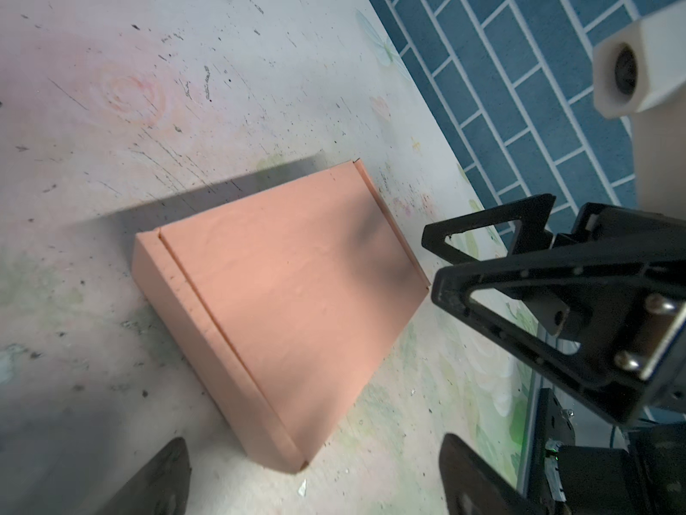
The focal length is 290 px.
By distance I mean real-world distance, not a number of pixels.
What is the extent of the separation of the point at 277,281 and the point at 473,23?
0.543 m

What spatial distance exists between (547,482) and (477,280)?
0.987ft

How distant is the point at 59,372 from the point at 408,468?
208 millimetres

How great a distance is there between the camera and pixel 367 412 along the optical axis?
19.0cm

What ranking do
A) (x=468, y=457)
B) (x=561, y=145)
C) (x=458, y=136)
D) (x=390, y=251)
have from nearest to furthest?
(x=468, y=457) → (x=390, y=251) → (x=561, y=145) → (x=458, y=136)

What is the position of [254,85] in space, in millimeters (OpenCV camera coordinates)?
(-72, -126, 232)

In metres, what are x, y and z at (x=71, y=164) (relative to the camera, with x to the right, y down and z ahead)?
(-0.127, -0.041, 0.125)

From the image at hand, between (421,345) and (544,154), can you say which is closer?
(421,345)

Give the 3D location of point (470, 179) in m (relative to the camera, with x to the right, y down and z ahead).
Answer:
(0.227, -0.127, 0.565)

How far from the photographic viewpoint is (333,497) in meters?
0.152

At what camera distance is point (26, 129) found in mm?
119

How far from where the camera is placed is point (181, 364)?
0.126m

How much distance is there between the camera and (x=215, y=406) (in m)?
0.128

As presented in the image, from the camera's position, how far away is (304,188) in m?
0.165

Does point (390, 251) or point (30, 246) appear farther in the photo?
point (390, 251)

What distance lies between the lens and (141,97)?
0.163 meters

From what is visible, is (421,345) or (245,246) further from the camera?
(421,345)

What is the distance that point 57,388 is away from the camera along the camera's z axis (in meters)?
0.095

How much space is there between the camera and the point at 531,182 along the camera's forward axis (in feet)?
1.709

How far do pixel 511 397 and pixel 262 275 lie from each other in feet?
1.113

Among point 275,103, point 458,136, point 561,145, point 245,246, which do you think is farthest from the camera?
point 458,136

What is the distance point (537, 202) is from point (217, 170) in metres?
0.205

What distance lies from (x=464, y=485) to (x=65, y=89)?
225 millimetres
